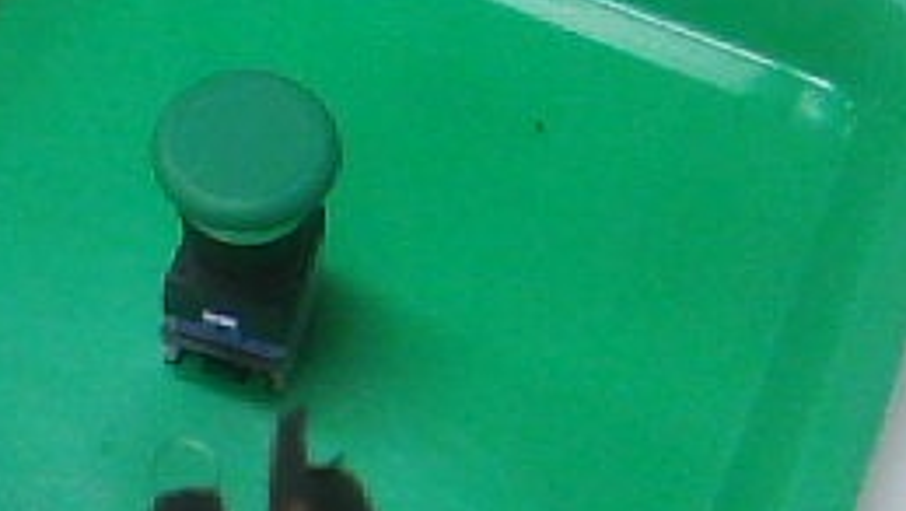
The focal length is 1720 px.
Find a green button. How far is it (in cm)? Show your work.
Location: (246, 138)
Edges: (175, 202), (321, 104)
Apparent size = √((321 - 175)² + (202 - 104)²) = 176 px
Physical size ≈ 3.6 cm
Depth = focal length · physical size / apparent size = 1720 · 3.6 / 176 = 35.2 cm
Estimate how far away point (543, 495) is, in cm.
38.0
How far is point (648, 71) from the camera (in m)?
0.45
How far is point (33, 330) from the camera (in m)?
0.40
